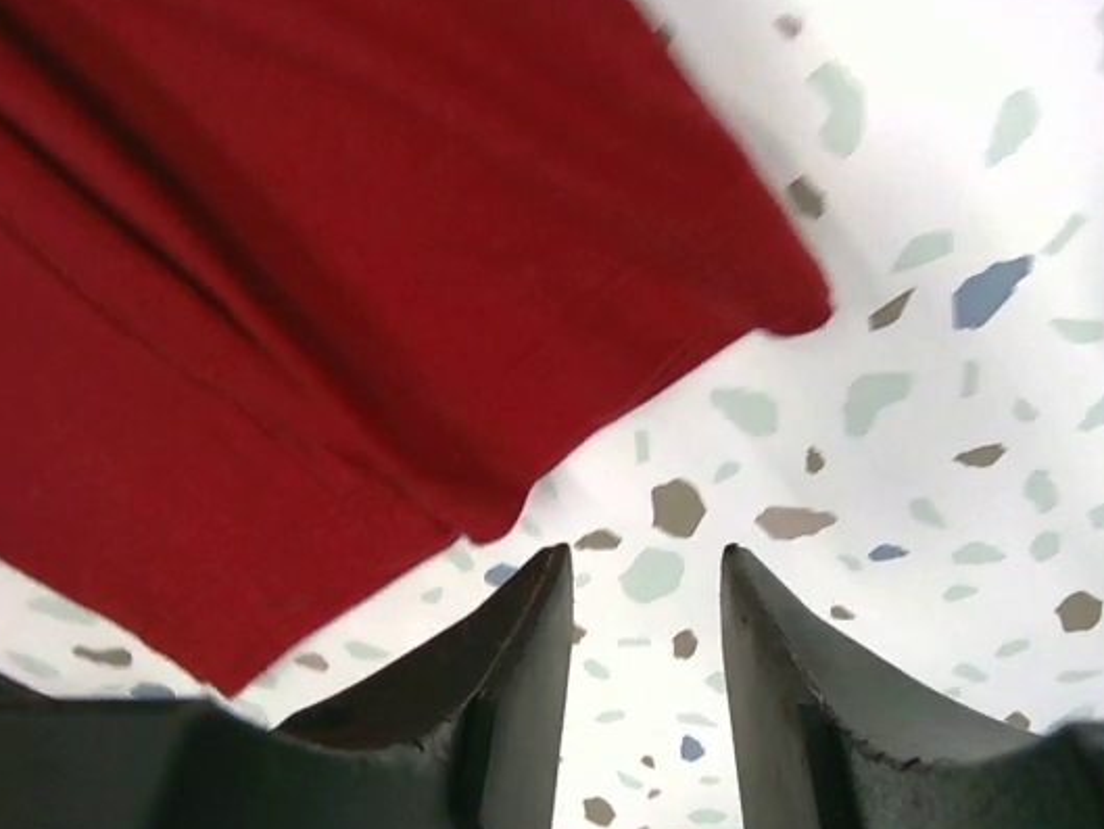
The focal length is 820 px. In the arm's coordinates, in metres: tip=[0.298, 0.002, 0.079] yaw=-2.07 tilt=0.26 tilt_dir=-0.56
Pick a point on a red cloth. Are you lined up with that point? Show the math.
Red cloth: pixel (345, 232)
Where the gripper would land: (642, 372)
Error right in the picture ≈ -0.067 m
Error up in the picture ≈ 0.037 m
Picture right, in the arm's axes = (cos(yaw), sin(yaw)) = (cos(-2.07), sin(-2.07)) = (-0.479, -0.878)
Picture up, in the arm's axes = (-sin(yaw), cos(yaw)) = (0.878, -0.479)
Move = error right × picture right + error up × picture up = -0.067 × (-0.479, -0.878) + 0.037 × (0.878, -0.479) = (0.065, 0.041) m
Target = tip + move = (0.298, 0.002) + (0.065, 0.041) = (0.363, 0.043) m
Distance to move = √(0.065² + 0.041²) = 0.077 m
Lined up (within 0.02 m)? 0.077 ≥ 0.02, so no
